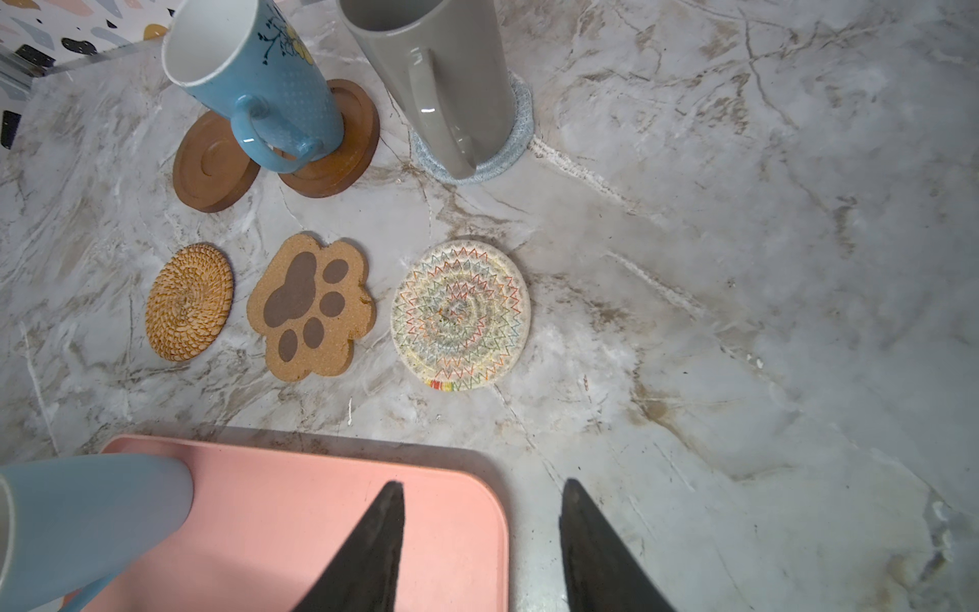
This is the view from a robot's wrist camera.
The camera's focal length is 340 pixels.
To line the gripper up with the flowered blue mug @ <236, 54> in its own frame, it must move 121 mm up.
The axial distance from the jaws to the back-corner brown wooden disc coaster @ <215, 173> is 303 mm.
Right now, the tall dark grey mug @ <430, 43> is 188 mm from the gripper tips.
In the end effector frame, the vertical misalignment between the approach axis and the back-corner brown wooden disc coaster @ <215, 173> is 42 mm up.
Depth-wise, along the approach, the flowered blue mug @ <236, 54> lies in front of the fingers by 186 mm.
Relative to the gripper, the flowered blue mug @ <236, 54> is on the left.
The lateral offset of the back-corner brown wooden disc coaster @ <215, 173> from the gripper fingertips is 274 mm left.
